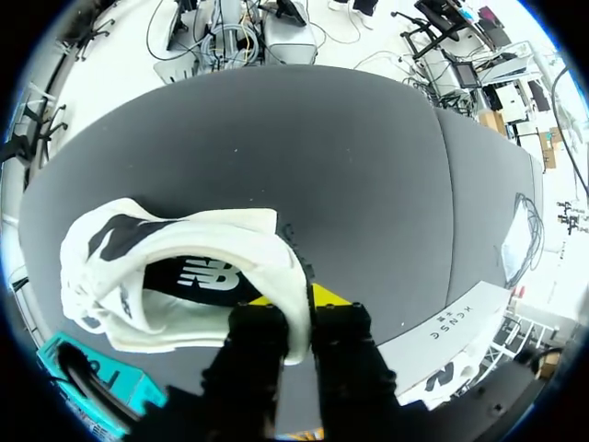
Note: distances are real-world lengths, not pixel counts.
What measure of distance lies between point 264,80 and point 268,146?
87 mm

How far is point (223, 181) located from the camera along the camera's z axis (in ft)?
0.603

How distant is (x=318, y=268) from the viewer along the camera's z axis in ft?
0.683

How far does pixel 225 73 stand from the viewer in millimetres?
174

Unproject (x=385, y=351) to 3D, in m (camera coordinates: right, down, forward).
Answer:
(0.130, 0.201, 0.217)

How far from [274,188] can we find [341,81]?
0.541 feet

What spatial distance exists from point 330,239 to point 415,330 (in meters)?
0.232

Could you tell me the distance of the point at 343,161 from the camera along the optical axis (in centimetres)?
20.6

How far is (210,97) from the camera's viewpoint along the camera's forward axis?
0.173 meters

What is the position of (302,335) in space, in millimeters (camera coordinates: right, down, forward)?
(2, 58, 82)

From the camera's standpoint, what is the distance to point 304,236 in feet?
0.666

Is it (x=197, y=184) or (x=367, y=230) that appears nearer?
(x=197, y=184)

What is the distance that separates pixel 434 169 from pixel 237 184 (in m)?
0.275

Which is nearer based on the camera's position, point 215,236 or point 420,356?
point 215,236

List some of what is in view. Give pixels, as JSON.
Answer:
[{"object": "dark insole", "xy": [198, 277]}, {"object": "shoe", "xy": [176, 267]}]

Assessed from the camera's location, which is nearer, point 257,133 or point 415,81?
point 257,133

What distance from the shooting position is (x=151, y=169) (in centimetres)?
16.7

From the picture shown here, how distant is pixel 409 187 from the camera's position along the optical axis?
226 millimetres
